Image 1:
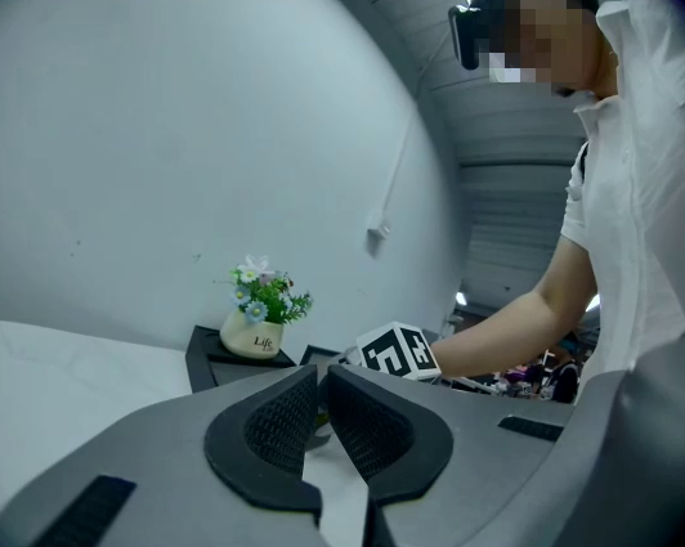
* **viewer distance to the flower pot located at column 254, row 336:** 12.8 inches
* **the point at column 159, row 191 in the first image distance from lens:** 10.4 inches
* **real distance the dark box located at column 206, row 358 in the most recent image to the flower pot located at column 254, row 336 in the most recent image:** 3.6 inches
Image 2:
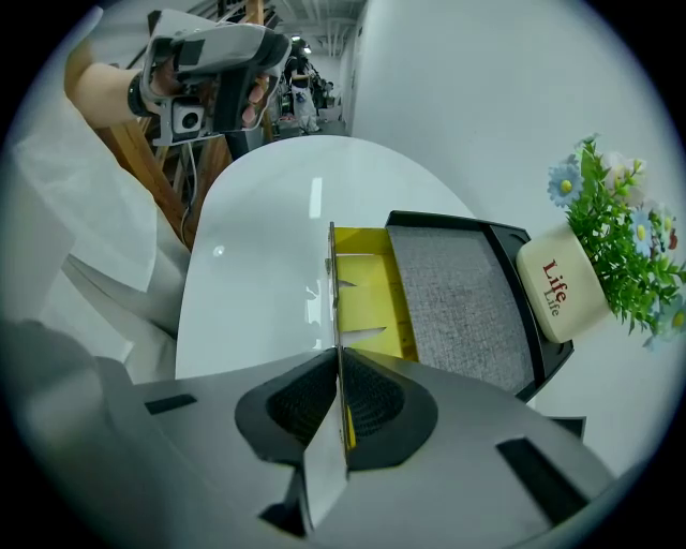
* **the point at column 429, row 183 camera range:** 14.3 inches
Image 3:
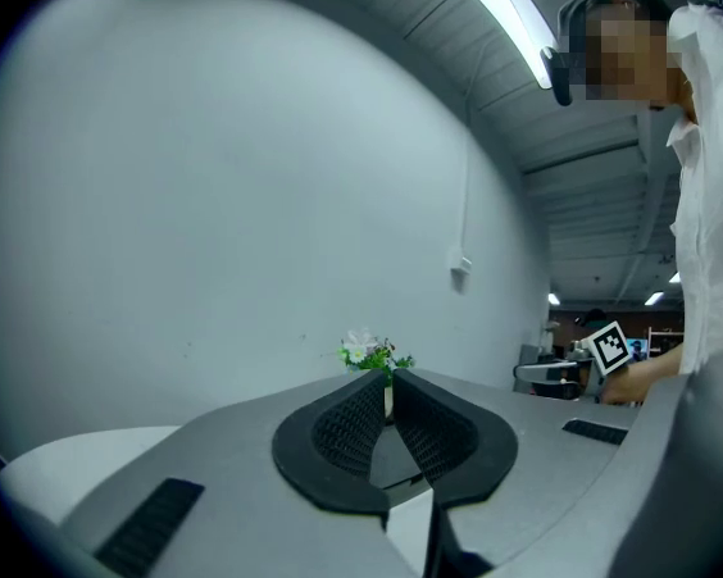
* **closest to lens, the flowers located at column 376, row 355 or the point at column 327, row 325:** the flowers located at column 376, row 355
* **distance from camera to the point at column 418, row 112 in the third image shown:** 24.1 inches
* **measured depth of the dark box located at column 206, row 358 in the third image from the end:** 10.1 inches
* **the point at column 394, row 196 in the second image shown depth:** 12.2 inches
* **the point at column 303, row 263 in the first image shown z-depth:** 21.7 inches
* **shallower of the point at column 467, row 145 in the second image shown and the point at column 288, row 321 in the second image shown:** the point at column 288, row 321 in the second image shown
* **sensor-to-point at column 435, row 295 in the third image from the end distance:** 61.2 inches
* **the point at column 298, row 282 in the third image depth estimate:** 17.5 inches
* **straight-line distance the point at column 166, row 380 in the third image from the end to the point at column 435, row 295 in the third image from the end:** 67.1 inches
